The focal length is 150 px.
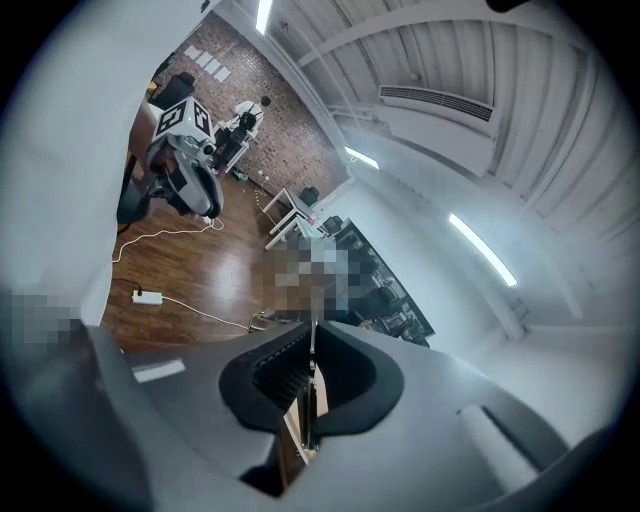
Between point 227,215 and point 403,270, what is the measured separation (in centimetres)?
290.0

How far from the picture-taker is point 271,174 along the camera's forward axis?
10.314 ft

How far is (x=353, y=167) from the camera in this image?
3.198 m

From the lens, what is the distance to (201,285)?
37.46 inches

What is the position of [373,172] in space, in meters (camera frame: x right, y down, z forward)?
(1.152, -1.780, 2.878)

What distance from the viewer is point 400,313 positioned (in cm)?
238.7

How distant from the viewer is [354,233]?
3.357 meters

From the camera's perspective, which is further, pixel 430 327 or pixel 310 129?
pixel 310 129

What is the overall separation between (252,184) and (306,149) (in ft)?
4.791

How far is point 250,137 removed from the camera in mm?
2327

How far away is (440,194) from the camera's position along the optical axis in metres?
1.797

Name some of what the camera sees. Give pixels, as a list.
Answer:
- clip [311, 386]

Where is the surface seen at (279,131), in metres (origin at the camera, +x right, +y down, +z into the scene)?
(-0.813, -2.522, 2.489)

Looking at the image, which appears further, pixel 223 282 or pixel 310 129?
pixel 310 129

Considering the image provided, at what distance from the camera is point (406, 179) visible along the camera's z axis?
2.362m

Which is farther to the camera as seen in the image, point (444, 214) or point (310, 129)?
point (310, 129)

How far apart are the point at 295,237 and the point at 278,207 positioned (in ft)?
2.971

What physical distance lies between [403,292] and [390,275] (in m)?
0.392
